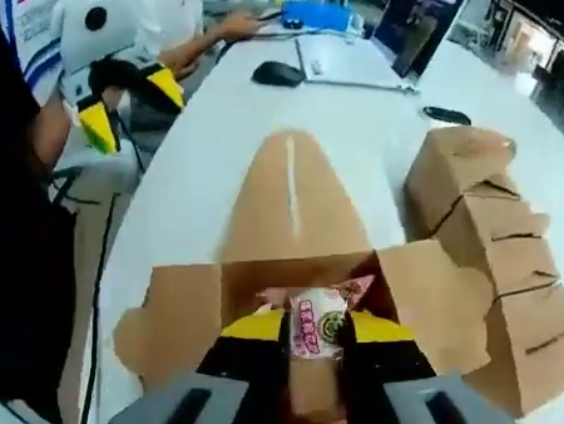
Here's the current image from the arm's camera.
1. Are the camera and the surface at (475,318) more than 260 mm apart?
nope
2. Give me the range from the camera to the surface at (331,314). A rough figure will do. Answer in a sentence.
From the lens, the surface at (331,314) is about 105 mm away.
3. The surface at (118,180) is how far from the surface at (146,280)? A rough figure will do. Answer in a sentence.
The distance separating the surface at (146,280) and the surface at (118,180) is roughly 327 mm.
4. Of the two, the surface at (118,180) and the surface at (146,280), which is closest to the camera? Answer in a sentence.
Of the two, the surface at (118,180) and the surface at (146,280), the one nearest the camera is the surface at (146,280).
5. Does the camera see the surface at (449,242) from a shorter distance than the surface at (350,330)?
nope
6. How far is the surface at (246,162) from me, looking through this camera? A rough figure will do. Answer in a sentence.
The z-distance from the camera to the surface at (246,162) is 327 mm.
